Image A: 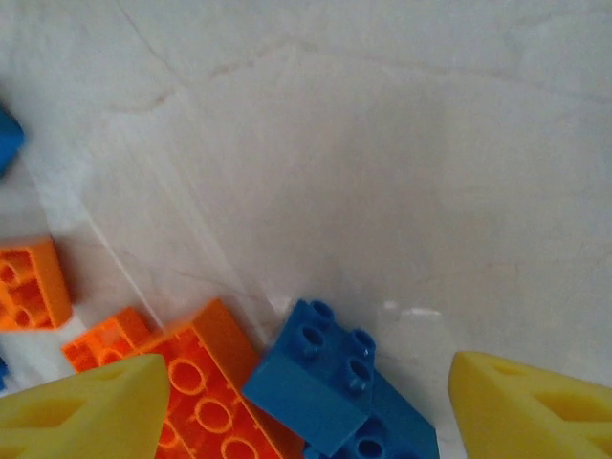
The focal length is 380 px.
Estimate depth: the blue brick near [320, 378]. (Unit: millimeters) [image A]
The depth is 100 mm.
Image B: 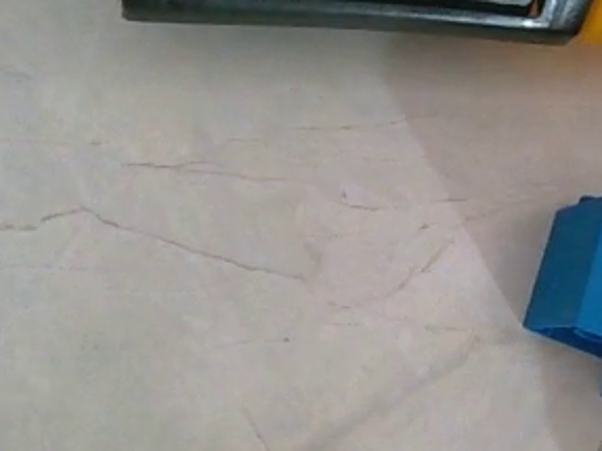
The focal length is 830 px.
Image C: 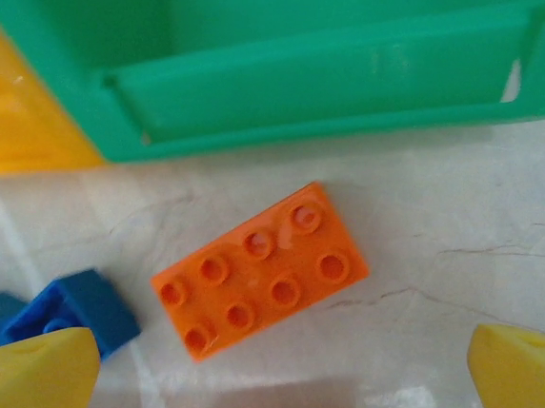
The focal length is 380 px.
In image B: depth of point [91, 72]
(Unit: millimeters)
I'd say 225 mm.
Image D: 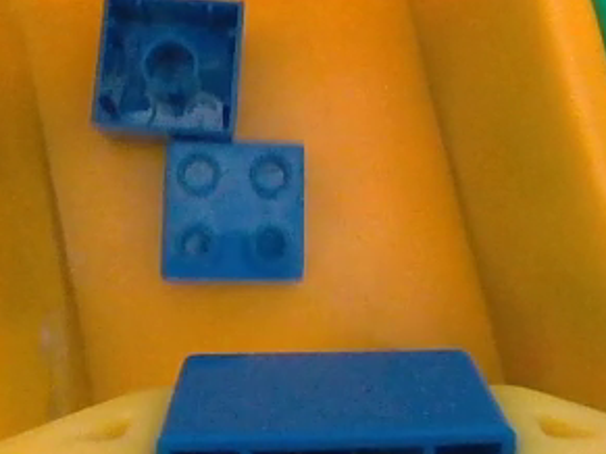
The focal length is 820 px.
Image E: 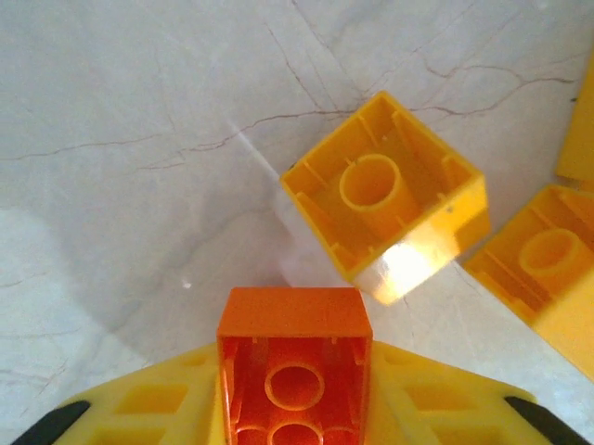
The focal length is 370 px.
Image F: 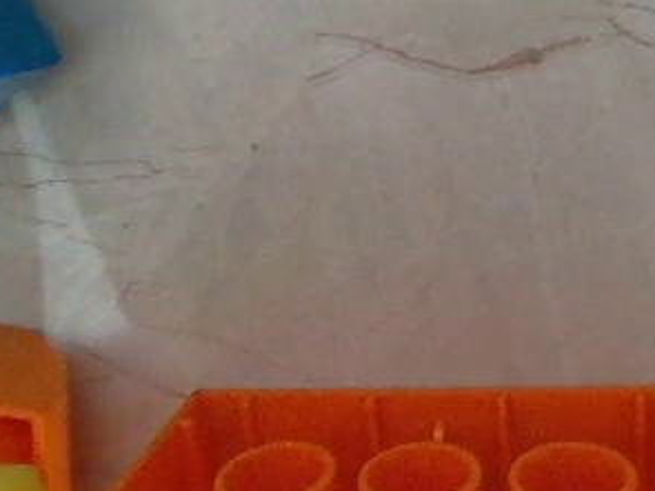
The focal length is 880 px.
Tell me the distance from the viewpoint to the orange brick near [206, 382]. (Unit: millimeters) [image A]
It's roughly 121 mm from the lens.
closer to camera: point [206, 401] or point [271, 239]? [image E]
I'd say point [206, 401].
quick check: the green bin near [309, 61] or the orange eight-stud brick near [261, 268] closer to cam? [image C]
The green bin, by the look of it.
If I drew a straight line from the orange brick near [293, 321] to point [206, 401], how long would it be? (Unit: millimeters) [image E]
About 24 mm, straight-line.
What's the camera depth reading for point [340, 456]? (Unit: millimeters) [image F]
Looks like 108 mm.
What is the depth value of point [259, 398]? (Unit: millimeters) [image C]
About 136 mm from the camera.
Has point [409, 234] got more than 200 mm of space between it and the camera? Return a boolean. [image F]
False
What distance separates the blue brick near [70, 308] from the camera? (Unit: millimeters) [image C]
It's about 127 mm away.
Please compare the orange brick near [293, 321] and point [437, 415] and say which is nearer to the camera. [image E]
It's point [437, 415].
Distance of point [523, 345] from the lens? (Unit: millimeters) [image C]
About 75 mm.
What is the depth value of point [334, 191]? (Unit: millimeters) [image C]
Roughly 126 mm from the viewpoint.
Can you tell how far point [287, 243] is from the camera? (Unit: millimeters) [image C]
Point [287, 243] sits about 110 mm away.
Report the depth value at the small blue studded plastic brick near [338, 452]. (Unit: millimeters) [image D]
Approximately 82 mm.
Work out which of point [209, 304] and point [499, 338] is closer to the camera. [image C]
Should be point [499, 338].
